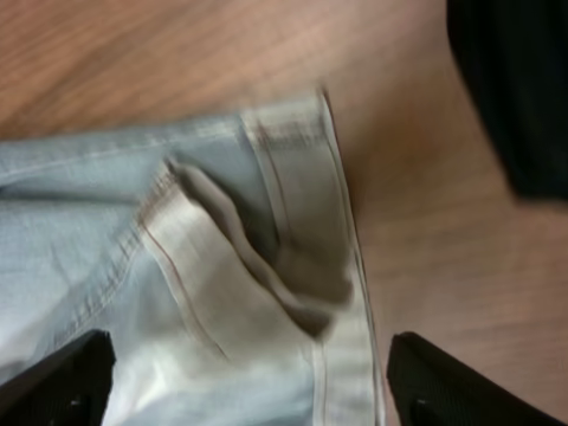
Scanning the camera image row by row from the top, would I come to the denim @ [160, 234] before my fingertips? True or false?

True.

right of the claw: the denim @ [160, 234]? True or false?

false

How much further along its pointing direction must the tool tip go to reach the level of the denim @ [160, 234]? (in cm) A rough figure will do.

About 11 centimetres along the axis.

